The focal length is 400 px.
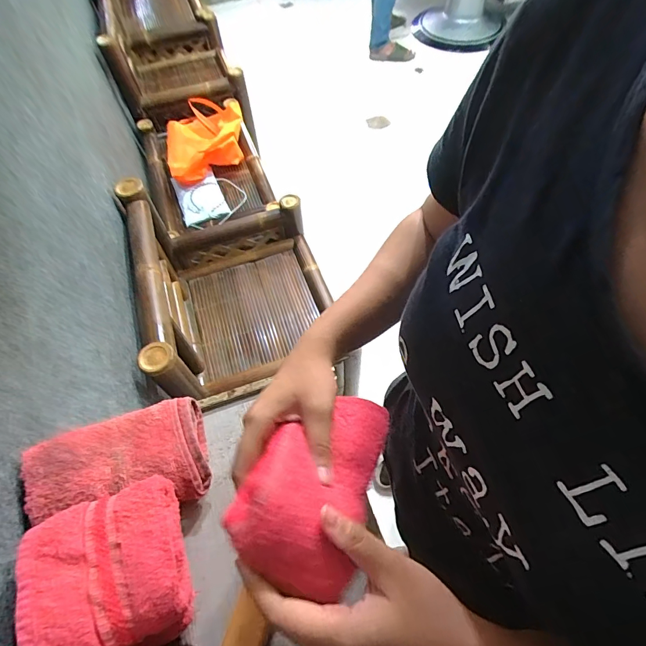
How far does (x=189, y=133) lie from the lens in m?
1.44

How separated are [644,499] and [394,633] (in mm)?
148

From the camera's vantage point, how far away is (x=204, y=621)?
0.39 metres

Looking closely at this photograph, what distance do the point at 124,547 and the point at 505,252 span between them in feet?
1.22

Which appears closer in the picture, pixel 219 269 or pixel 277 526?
pixel 277 526

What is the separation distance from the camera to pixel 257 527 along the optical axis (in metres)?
0.24

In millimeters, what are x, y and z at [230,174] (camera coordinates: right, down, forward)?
(-331, -531, 1421)

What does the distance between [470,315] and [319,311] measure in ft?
3.48

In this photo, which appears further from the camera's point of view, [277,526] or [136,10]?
[136,10]

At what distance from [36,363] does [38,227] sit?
24.3 cm

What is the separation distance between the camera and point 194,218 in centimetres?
131.7

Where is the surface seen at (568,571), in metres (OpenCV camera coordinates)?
(0.114, 0.116, 0.185)

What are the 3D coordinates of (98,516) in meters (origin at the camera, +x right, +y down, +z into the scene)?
(-0.203, 0.175, 0.359)

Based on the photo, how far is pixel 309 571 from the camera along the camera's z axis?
0.777ft

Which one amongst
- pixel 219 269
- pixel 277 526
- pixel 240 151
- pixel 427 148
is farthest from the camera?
pixel 427 148

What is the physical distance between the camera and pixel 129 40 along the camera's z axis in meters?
1.52

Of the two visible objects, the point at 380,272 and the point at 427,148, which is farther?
the point at 427,148

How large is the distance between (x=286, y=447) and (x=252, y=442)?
0.096ft

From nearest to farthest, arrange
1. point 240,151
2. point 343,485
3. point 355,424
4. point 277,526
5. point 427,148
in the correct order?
point 277,526 → point 343,485 → point 355,424 → point 240,151 → point 427,148

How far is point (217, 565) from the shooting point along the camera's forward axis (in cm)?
41.5

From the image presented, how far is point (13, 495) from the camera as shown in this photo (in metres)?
0.40

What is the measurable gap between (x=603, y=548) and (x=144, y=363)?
2.518 feet

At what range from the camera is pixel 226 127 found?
1.37 m
